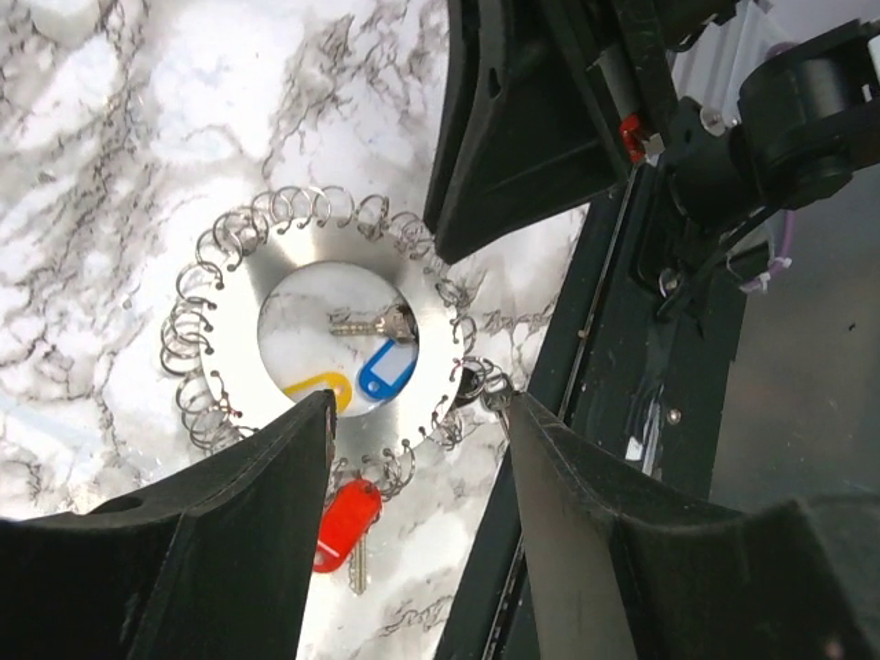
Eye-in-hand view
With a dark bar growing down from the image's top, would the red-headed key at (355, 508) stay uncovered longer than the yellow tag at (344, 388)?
yes

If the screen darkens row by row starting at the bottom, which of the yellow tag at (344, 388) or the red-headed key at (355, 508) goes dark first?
the red-headed key

